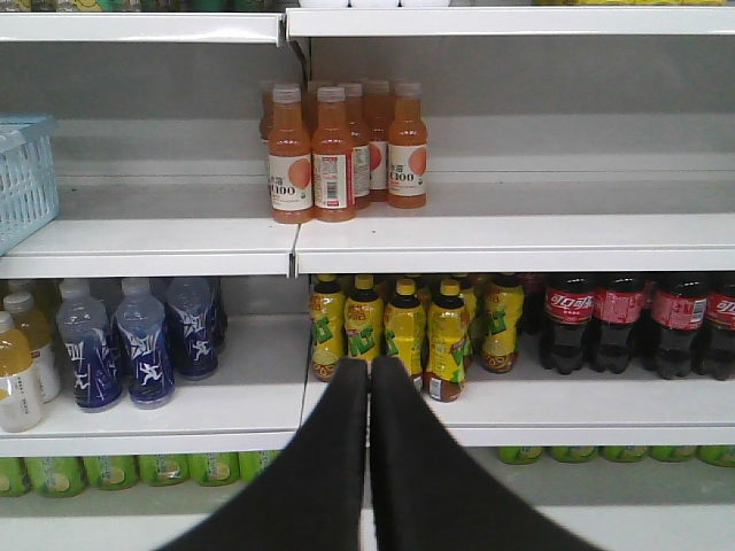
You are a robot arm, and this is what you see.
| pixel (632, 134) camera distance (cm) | 106 |
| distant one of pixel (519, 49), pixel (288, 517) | pixel (519, 49) |
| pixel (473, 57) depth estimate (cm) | 101 |
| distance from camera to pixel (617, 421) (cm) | 90 |
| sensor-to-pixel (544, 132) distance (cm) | 106 |
